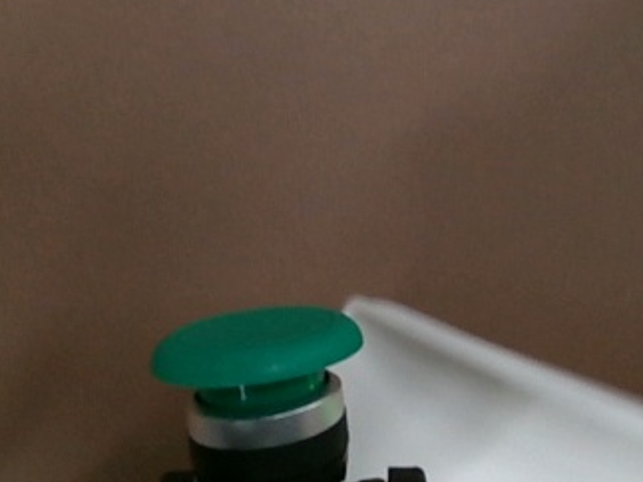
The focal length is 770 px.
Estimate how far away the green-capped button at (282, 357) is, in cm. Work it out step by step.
Real span ≈ 3.5 cm
Opposite edges: (161, 378), (360, 345)
Apparent span = √((360 - 161)² + (378 - 345)²) = 202 px
Depth = focal length × real span / apparent span = 770 × 3.5 / 202 = 13.3 cm
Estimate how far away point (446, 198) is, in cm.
29.5
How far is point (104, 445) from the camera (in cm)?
29.3
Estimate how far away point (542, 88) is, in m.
0.294
